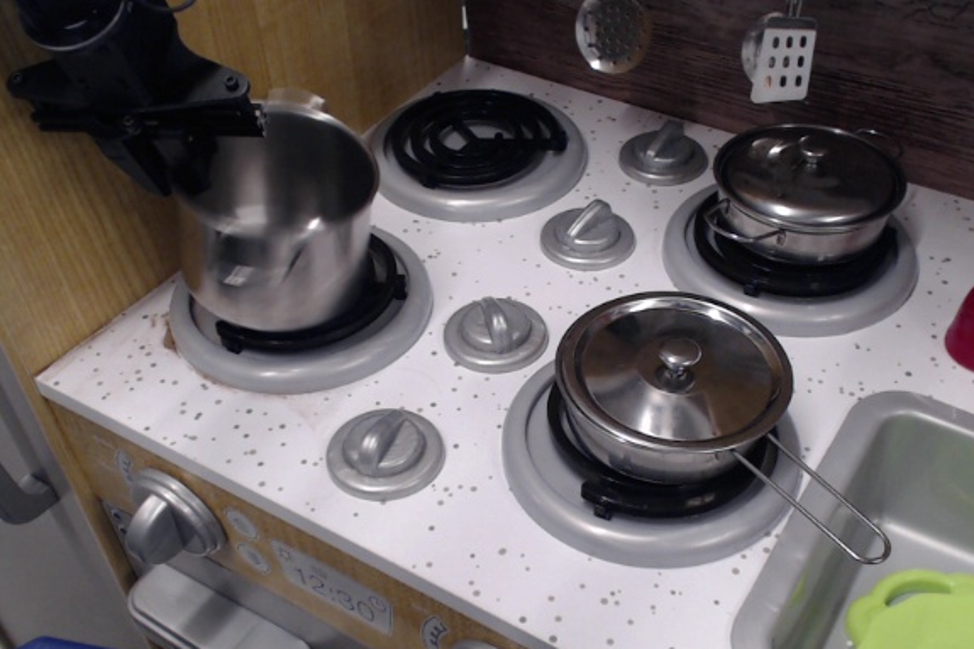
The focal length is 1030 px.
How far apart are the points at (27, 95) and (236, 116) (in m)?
0.08
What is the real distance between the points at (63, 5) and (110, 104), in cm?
5.6
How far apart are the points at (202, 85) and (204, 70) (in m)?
0.008
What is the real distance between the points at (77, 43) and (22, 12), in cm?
2.8
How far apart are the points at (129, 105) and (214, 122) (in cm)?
3.4
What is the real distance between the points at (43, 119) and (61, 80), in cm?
2.7
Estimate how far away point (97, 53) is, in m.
0.39
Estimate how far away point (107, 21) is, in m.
0.38
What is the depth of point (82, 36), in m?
0.38
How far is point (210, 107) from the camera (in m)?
0.44
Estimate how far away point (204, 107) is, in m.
0.44
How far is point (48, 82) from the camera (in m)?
0.43
